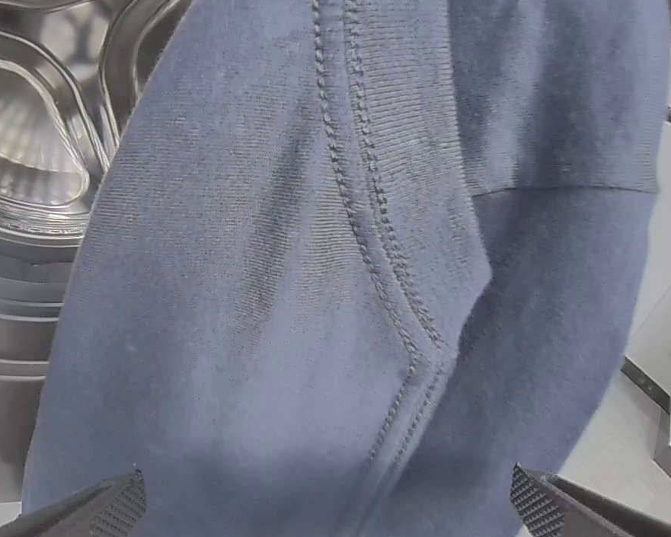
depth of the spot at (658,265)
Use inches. 74.3
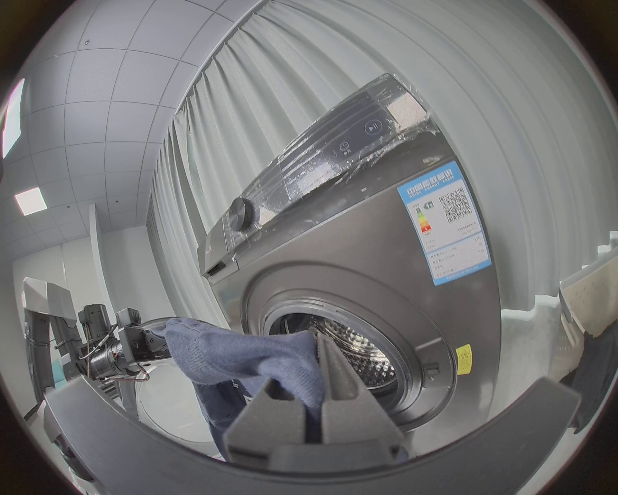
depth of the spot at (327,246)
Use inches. 8.4
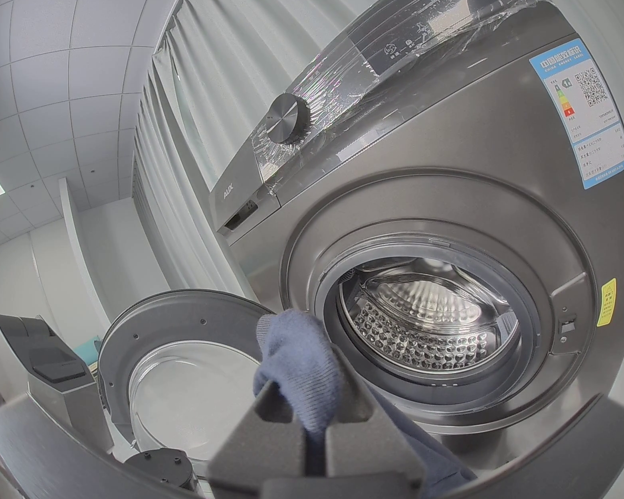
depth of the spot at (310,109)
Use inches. 7.6
